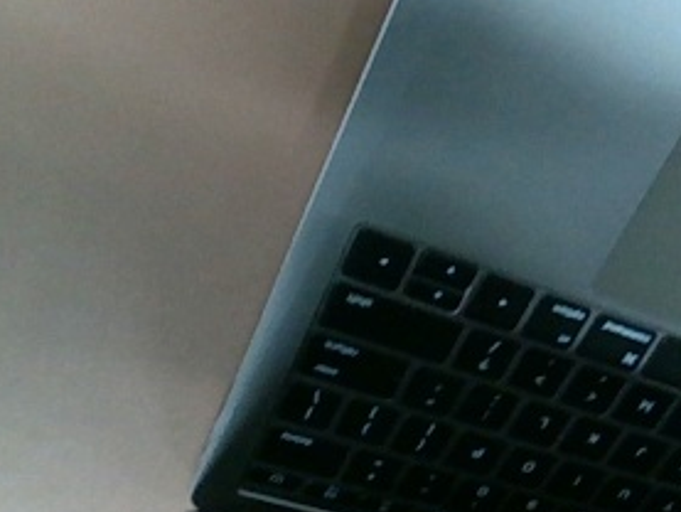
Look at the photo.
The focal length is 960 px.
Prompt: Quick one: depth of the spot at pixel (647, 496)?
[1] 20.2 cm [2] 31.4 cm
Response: 2

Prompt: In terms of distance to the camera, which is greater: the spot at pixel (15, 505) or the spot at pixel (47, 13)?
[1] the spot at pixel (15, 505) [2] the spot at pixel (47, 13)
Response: 1

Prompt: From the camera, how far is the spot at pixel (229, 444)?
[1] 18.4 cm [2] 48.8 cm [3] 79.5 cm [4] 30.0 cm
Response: 4

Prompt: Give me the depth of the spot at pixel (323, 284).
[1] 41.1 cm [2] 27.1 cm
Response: 2

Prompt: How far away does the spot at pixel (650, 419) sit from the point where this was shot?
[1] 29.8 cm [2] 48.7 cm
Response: 1

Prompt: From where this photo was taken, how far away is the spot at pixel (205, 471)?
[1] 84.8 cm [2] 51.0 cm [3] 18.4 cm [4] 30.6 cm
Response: 4

